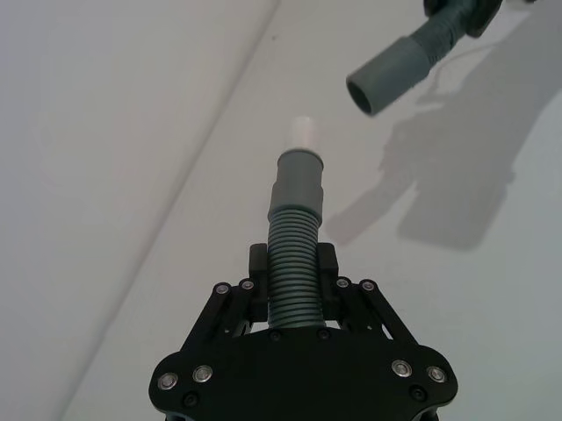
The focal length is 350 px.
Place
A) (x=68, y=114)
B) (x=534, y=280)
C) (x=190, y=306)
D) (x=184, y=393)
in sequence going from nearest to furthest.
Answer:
(x=184, y=393) < (x=534, y=280) < (x=190, y=306) < (x=68, y=114)

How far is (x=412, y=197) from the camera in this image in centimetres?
22.9

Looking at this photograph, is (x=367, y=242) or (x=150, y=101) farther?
(x=150, y=101)

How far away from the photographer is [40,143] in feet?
1.011

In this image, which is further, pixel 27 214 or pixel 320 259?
pixel 27 214

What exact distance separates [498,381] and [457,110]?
19.0 cm

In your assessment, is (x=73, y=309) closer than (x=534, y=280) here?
No

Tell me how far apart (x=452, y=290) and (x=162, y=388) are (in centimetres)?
16.1

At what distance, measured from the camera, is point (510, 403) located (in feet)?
0.490

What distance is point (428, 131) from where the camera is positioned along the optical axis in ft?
0.847

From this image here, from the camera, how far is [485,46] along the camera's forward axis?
0.289m

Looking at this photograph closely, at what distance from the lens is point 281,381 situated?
8.0cm

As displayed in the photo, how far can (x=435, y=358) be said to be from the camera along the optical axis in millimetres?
86

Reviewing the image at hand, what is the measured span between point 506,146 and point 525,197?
4.4 centimetres

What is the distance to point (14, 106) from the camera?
28.9cm

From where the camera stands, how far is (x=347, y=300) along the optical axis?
116 millimetres

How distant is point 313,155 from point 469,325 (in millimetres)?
117

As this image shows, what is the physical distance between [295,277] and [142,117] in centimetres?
34.0

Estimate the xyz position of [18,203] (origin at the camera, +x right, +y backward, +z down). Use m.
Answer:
(-0.226, -0.294, -0.008)

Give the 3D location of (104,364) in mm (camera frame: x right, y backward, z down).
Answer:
(-125, -243, 108)

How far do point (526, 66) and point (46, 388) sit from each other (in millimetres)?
435

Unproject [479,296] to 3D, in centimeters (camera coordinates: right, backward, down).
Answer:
(10.4, -17.9, 4.4)

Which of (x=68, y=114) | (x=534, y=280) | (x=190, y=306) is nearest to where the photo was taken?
(x=534, y=280)
